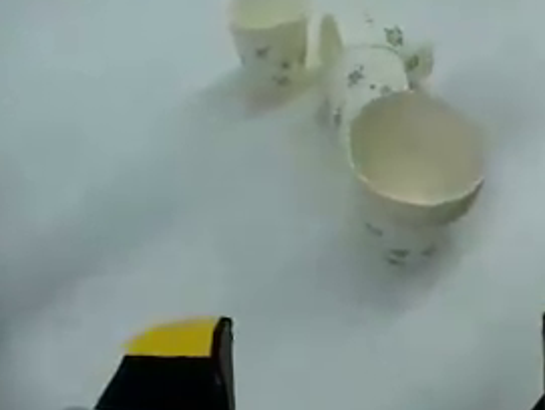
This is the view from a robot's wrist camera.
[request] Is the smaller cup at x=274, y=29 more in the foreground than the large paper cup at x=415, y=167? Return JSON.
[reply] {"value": false}
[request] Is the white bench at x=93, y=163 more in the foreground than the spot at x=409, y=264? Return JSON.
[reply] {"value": false}
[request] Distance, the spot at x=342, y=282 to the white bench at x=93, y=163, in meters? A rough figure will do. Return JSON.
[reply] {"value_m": 0.23}
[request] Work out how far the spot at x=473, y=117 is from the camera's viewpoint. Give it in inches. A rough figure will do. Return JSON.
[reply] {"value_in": 13}
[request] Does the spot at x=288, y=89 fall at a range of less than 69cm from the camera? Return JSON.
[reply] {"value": true}
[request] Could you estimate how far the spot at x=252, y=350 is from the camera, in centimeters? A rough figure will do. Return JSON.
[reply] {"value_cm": 26}
